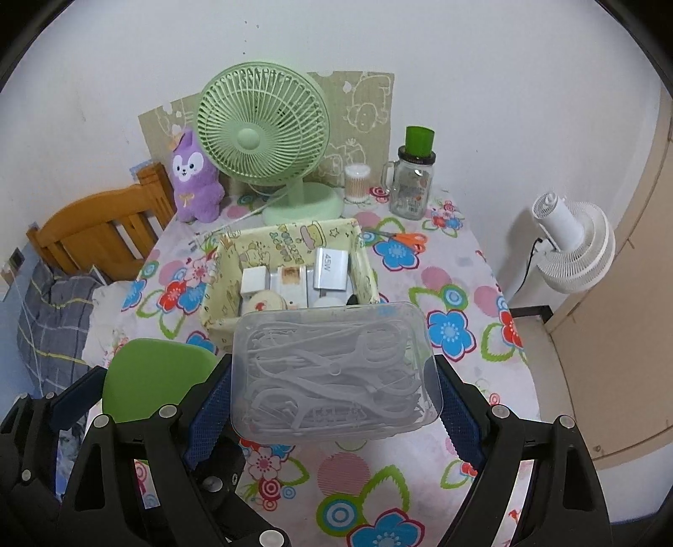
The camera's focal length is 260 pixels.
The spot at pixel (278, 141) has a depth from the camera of 30 centimetres.
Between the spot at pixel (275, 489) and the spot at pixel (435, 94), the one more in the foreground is the spot at pixel (275, 489).
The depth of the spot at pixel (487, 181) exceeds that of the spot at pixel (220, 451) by 49 centimetres.
